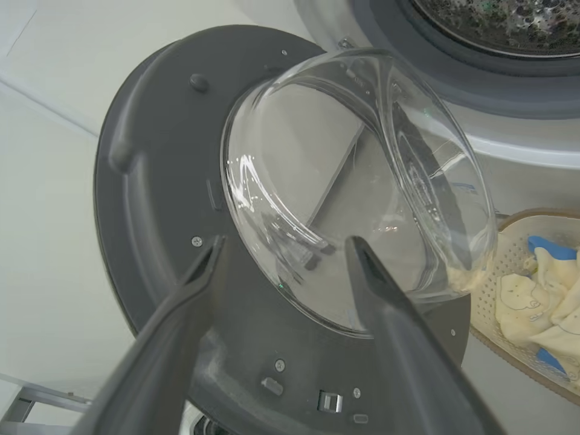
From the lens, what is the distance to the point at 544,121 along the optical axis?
33.6 centimetres

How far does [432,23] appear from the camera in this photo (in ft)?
1.035

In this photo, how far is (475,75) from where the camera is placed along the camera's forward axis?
1.123 ft

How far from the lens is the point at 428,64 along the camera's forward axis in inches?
13.73

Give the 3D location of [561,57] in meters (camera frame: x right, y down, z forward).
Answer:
(0.275, -0.163, 0.302)

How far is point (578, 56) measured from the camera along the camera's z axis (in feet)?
0.964

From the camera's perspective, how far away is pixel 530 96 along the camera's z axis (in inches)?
13.00

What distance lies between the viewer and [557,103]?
0.316 metres

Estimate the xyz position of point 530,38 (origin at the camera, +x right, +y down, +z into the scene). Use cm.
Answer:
(24.6, -18.3, 30.5)

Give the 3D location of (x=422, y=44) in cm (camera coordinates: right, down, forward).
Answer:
(14.6, -19.1, 33.3)

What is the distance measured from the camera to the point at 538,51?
1.014 ft

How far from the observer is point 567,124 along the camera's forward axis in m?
0.323
